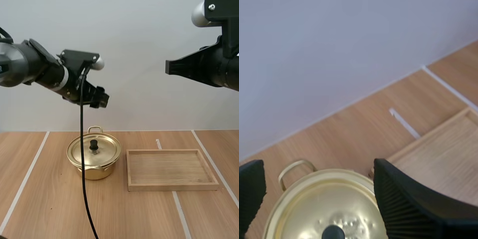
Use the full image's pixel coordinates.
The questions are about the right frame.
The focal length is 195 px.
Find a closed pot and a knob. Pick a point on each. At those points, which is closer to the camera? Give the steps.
Closed pot: at (306, 209), depth: about 25.3 cm
Knob: at (332, 232), depth: about 21.1 cm
Comparison: 21.1 < 25.3
Closer: knob
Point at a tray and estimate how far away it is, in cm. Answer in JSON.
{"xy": [445, 159], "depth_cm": 35.6}
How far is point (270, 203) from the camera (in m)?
0.321
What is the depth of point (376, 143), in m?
0.384
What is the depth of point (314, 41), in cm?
25.2
